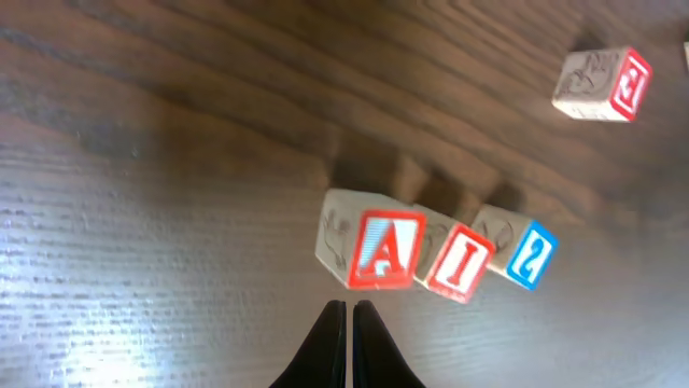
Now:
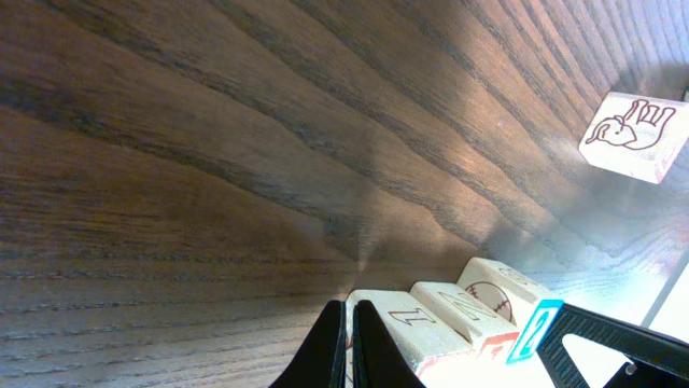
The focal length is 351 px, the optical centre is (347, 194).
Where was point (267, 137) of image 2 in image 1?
[277, 108]
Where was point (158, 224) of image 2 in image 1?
[223, 160]
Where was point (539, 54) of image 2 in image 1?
[475, 34]
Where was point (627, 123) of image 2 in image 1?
[584, 74]
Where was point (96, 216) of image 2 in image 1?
[193, 154]
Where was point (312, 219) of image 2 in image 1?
[315, 160]
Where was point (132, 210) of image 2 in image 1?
[210, 151]
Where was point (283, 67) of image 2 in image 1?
[280, 67]
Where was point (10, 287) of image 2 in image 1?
[159, 190]
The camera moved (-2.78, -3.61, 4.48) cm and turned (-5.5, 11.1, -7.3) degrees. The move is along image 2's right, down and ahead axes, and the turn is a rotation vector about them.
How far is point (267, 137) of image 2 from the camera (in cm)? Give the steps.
In image 1: (277, 108)
Lens distortion: small
Corrected for the turn = (277, 108) rotated by (5.5, -11.1, 7.3) degrees = (214, 51)
Parallax in y = 51 - 137 = -86 px
Pixels from centre = 51 - 194 = -143 px
Depth = (focal length * move down - pixels from centre * move ahead) / parallax = (351 * (-3.61) - (-143) * 4.48) / (-86) = (-1267.11 - (-640.64)) / (-86) = -626.47 / (-86) = 7.3 cm
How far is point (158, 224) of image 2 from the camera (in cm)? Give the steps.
In image 1: (223, 160)
Lens distortion: small
Corrected for the turn = (223, 160) rotated by (5.5, -11.1, 7.3) degrees = (145, 99)
Parallax in y = 99 - 224 = -125 px
Pixels from centre = 99 - 194 = -95 px
Depth = (focal length * move down - pixels from centre * move ahead) / parallax = (351 * (-3.61) - (-95) * 4.48) / (-125) = (-1267.11 - (-425.6)) / (-125) = -841.51 / (-125) = 6.7 cm
